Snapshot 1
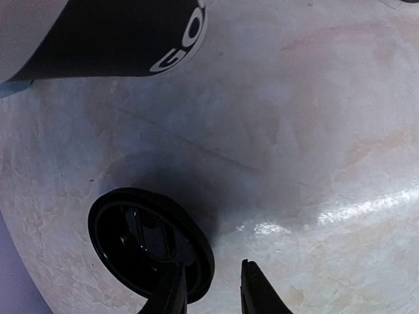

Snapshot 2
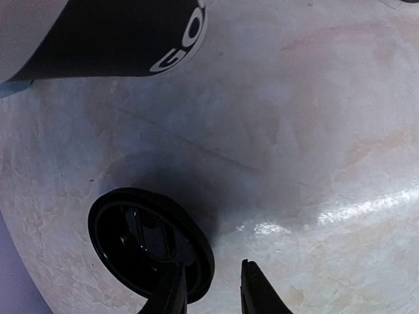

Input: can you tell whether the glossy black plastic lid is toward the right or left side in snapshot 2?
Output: left
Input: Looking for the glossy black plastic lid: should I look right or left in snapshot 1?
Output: left
